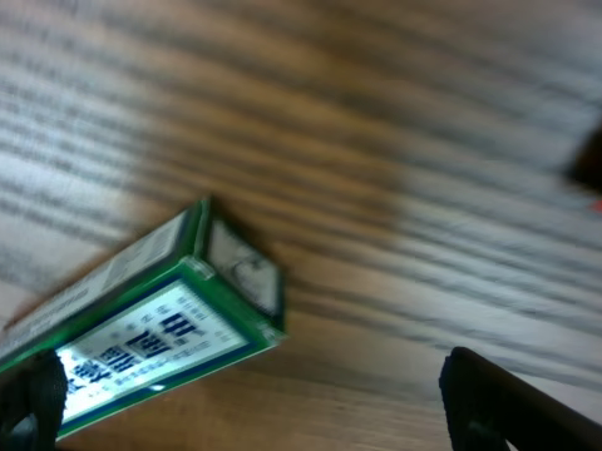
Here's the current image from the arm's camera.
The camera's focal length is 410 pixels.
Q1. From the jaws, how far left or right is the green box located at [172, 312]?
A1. Left by 1.7 centimetres.

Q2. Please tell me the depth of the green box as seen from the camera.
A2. 8.9 centimetres.

